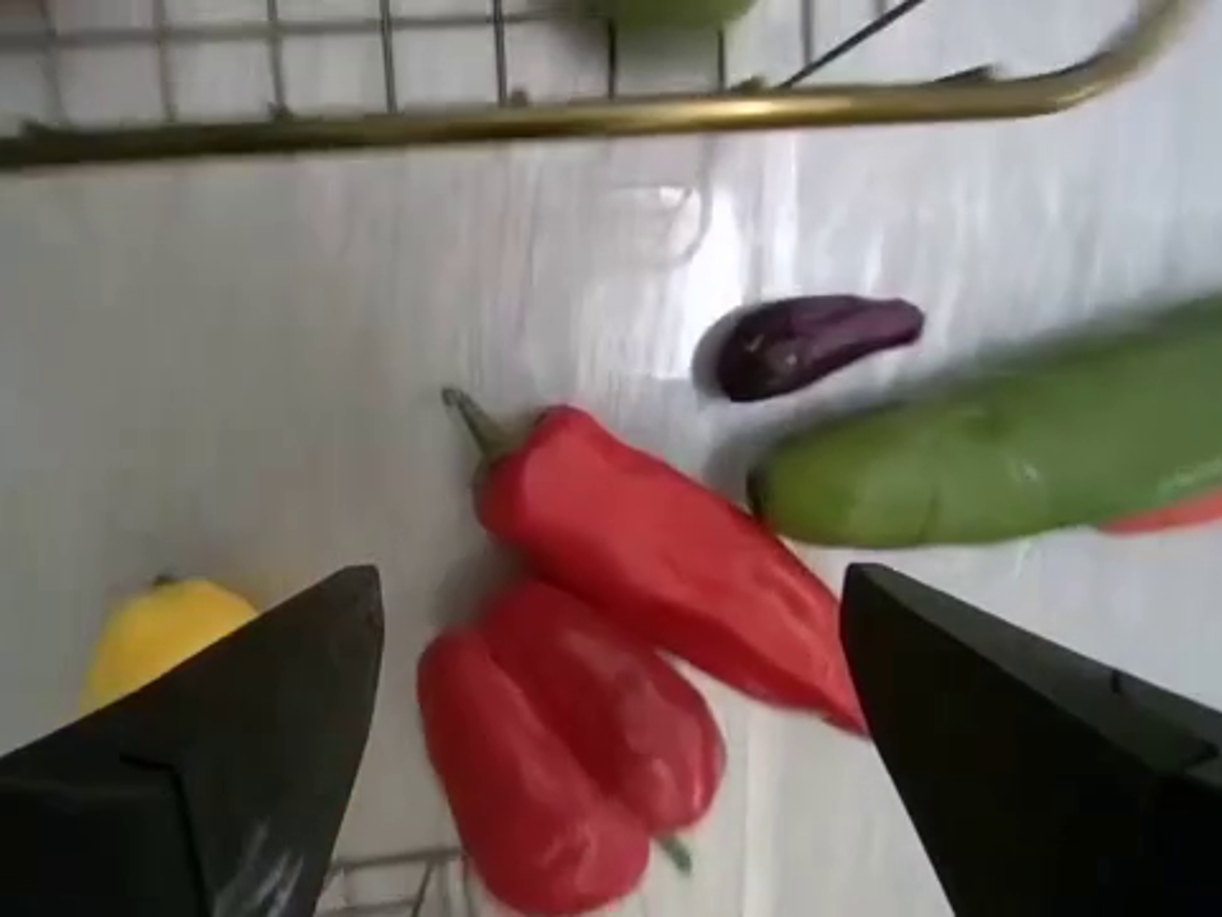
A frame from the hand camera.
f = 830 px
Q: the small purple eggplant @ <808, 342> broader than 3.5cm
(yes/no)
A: No.
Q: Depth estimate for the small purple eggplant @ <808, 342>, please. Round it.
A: 21cm.
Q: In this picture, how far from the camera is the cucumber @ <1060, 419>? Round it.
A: 20cm.
